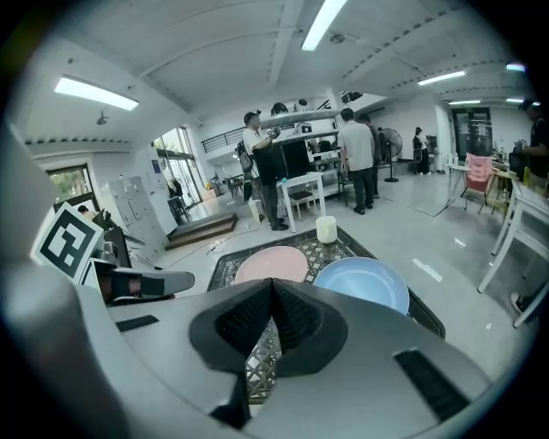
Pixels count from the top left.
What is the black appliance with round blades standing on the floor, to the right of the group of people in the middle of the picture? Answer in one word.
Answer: Fan
Give the depth of the pink plate located at [272, 263] relative to the camera. Roughly is fine. Say it as you would aloud.
Answer: Forty-nine centimetres.
depth of the blue plate located at [363, 282]
Roughly is fine. Say it as you would aloud.
Answer: Thirty centimetres.
What's the camera's distance to pixel [383, 264]? Roughly is fine. Say it as you would aloud.
Answer: Thirty centimetres.
In this picture, how far from the camera is pixel [196, 234]? Roughly is fine. Say it as you would aloud.
Answer: Two hundred fifty-nine centimetres.
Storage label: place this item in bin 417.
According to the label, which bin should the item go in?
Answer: Bin 417.
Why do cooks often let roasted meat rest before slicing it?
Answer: Resting helps the meat keep more of its juices when it is cut.
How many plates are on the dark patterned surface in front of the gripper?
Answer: There are two plates.
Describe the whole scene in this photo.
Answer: A gripper is held over a dark patterned surface with some tableware on it, in a large bright room with a shiny floor. Several people are standing further back around tables and shelves, and long lights hang from the white ceiling.
